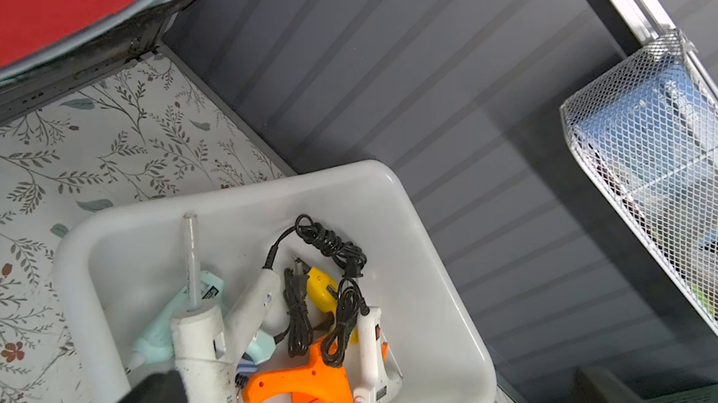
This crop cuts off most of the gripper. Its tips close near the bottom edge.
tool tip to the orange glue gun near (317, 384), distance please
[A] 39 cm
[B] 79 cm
A
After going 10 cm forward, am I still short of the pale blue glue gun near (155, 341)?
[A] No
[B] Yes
B
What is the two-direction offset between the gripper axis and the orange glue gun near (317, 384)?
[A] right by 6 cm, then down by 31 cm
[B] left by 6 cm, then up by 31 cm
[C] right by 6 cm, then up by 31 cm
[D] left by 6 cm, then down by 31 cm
D
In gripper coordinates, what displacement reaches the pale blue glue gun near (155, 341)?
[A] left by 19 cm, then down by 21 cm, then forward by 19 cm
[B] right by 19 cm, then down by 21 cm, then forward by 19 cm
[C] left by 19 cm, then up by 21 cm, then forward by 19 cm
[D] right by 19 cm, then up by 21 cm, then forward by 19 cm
A
